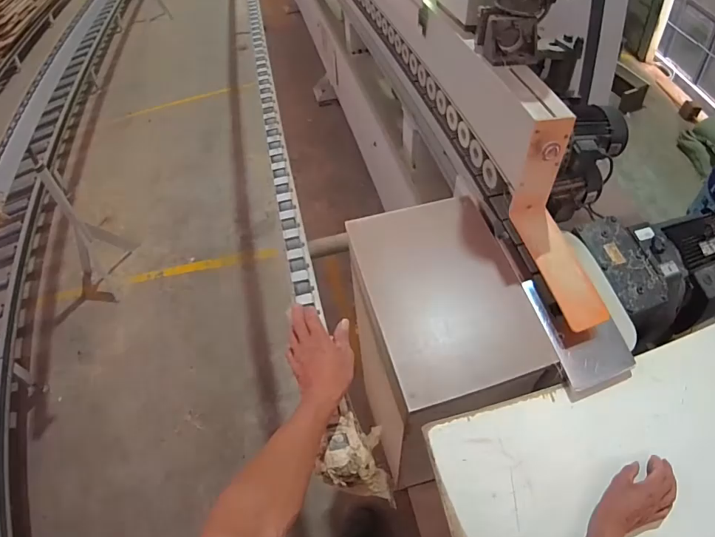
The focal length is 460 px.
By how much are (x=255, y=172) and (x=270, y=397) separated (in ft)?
4.678

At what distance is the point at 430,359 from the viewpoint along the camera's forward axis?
2.297ft

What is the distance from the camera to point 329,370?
0.633 meters

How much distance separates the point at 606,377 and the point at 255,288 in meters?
1.511

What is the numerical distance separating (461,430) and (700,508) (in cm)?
50.9

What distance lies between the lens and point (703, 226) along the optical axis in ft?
2.955

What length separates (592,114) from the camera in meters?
0.861

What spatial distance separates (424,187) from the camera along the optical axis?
1319 mm

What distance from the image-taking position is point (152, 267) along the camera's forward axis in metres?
2.102

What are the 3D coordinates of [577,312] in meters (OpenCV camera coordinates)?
(0.371, 0.075, 0.707)

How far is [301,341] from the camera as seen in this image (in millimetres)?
683

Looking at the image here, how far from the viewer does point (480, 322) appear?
73.3 centimetres

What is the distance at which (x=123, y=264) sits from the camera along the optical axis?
2.149 meters

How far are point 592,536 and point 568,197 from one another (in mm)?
725

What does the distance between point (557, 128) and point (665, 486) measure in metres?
0.591

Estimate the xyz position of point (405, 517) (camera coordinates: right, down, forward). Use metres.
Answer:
(0.148, 0.805, 1.320)

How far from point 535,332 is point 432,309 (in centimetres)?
17.9

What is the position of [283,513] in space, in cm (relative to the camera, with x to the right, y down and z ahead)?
(-8.2, 26.3, 43.7)
